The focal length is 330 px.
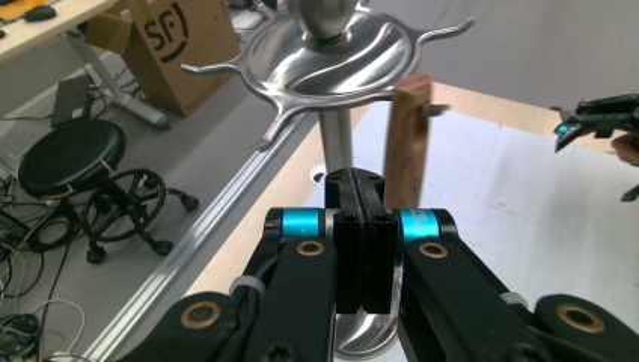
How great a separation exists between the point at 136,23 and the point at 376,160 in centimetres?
122.1

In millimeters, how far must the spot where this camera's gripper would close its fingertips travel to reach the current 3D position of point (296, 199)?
468

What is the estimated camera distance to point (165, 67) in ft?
4.80

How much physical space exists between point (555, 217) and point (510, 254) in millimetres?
104

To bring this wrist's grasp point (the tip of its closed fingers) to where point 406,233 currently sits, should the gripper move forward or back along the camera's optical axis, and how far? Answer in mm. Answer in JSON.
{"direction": "back", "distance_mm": 29}

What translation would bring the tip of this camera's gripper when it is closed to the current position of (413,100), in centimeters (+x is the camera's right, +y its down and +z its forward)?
(2.4, -3.6, 0.3)

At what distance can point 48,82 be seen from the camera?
147.1 cm

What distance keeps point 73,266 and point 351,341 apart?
1268mm

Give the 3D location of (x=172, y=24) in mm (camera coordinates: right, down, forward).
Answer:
(-643, -679, 1418)

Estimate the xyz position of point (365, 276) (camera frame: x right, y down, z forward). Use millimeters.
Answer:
(12, 26, 87)

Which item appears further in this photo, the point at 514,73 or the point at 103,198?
the point at 514,73

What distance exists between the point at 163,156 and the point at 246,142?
1.292 feet

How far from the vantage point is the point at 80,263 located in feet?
4.04

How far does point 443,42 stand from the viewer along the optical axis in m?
1.86

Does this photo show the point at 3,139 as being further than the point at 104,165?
Yes

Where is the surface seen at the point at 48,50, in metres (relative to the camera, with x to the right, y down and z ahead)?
(-1.184, -0.568, 1.418)

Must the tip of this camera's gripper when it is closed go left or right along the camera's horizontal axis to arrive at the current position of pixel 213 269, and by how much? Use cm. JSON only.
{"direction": "left", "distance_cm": 18.1}

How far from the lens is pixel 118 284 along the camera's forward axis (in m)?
1.16

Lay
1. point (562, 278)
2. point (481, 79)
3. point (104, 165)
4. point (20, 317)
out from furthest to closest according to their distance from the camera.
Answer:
point (481, 79) → point (20, 317) → point (104, 165) → point (562, 278)

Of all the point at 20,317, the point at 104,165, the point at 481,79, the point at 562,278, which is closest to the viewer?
the point at 562,278

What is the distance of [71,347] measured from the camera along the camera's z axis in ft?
3.45

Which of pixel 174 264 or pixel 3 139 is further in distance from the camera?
pixel 3 139

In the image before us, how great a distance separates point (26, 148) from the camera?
65.28 inches

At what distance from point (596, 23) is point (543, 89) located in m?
0.72

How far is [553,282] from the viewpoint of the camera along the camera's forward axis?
451mm

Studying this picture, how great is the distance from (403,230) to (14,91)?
188.9 centimetres

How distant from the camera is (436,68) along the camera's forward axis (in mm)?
1728
